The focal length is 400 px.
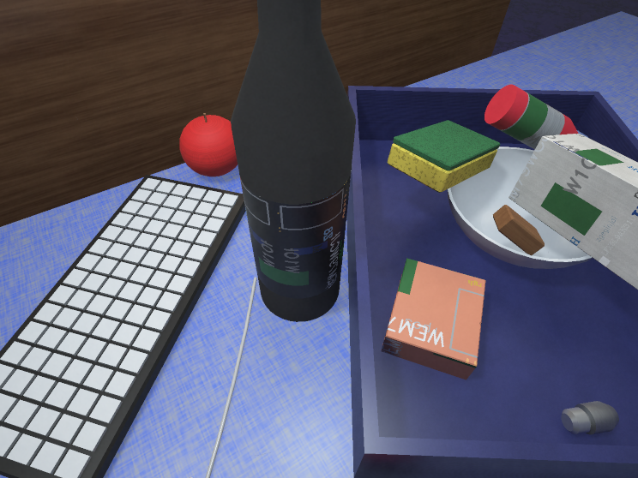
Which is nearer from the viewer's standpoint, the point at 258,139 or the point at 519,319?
the point at 258,139

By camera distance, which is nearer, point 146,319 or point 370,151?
point 146,319

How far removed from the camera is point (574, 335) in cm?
35.4

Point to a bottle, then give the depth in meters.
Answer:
(526, 116), 0.395 meters

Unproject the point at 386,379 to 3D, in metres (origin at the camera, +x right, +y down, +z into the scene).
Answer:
(0.055, 0.114, 0.326)

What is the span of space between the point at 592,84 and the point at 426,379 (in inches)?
23.31

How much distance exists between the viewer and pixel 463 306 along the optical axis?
337 mm

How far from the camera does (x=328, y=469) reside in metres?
0.287

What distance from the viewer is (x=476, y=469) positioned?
0.820 feet

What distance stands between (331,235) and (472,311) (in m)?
0.143

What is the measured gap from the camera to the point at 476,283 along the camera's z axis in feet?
1.155

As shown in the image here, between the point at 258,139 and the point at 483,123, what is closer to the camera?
the point at 258,139

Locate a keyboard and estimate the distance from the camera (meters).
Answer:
(100, 338), 0.332 meters

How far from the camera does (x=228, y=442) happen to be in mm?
297

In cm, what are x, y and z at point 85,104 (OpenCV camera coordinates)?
(-38.1, -21.9, 64.6)

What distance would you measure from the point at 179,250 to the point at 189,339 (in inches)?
3.55

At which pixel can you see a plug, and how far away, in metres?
[590, 418], 0.293 metres

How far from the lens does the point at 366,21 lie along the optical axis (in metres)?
0.835

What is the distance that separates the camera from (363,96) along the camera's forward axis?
484 millimetres

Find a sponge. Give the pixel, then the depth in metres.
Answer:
(442,154), 0.359 metres

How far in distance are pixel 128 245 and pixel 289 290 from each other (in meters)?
0.186
